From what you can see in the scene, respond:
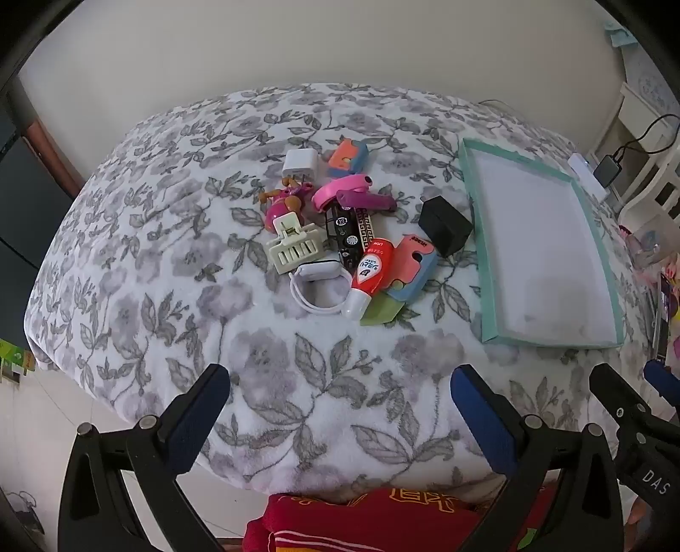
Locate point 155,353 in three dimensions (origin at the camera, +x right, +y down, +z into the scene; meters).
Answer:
(-0.203, 0.068, 0.232)

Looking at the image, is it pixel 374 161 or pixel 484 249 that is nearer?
pixel 484 249

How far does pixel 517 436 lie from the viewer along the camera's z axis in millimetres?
57

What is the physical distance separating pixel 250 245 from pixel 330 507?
0.264 m

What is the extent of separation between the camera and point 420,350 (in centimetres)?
22.6

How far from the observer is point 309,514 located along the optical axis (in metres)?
0.122

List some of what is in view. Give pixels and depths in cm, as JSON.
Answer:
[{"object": "floral blanket", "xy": [170, 263], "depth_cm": 27.7}, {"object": "pink-and-blue toy", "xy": [415, 266], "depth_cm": 23.9}, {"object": "white plug", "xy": [300, 164], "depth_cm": 29.6}, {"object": "teal-rimmed tray", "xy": [480, 238], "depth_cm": 24.8}, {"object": "black cube charger", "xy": [444, 225], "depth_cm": 23.5}, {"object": "red-and-white tube", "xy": [369, 274], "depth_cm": 21.6}]

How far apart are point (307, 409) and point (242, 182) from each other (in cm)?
29.5

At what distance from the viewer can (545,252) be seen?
0.259 meters

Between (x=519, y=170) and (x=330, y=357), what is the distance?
408 millimetres

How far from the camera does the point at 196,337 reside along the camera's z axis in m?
0.238

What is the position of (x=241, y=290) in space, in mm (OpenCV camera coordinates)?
(-101, -1, 257)

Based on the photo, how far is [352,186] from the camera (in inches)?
9.91

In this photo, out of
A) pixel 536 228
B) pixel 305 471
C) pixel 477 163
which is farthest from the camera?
pixel 477 163

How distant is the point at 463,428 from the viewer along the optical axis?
0.193 m

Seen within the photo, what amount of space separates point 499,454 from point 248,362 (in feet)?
0.704

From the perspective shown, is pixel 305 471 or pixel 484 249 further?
pixel 484 249

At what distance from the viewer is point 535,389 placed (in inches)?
7.80
